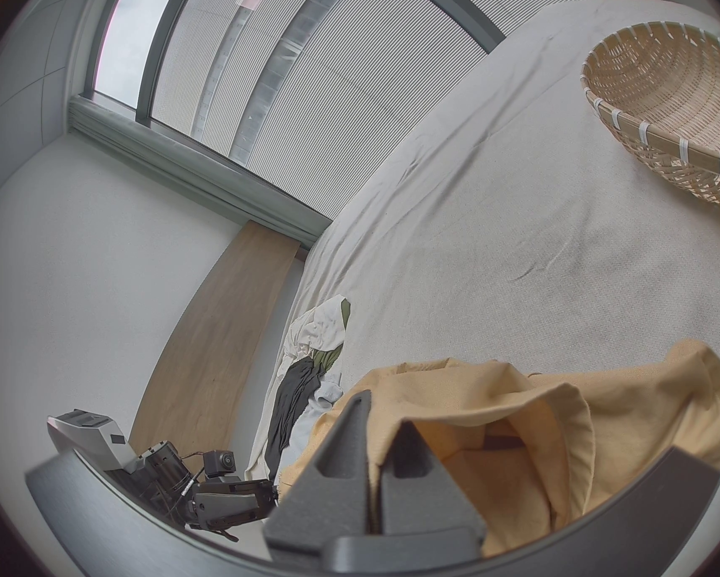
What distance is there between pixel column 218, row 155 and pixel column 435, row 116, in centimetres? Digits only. 130.8
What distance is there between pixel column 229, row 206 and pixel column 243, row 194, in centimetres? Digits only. 16.9
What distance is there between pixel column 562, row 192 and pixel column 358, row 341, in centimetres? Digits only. 41.1
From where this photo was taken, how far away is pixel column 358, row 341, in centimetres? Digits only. 43.4
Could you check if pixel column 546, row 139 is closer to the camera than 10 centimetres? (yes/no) No.
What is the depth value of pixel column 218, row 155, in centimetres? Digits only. 111.9
